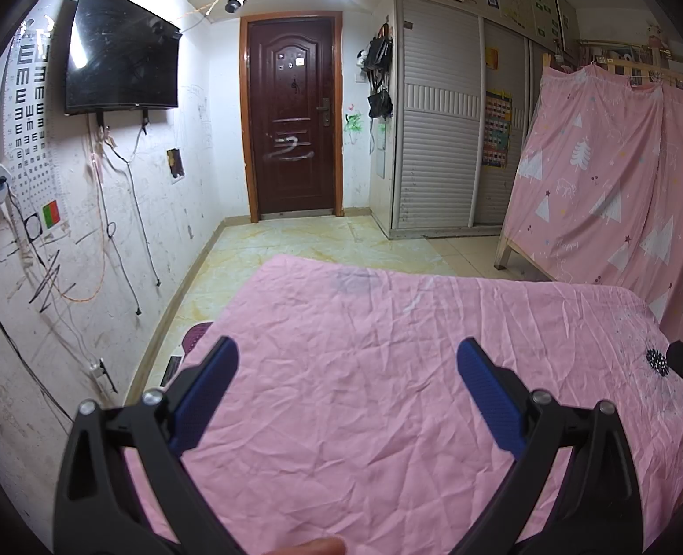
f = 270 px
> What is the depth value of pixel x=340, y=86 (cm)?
195.1cm
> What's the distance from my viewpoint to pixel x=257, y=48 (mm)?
1667mm
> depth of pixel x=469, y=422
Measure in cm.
15.3cm
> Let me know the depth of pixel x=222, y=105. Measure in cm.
187.6cm
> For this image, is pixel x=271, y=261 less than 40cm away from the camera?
yep
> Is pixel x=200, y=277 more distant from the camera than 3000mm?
nope
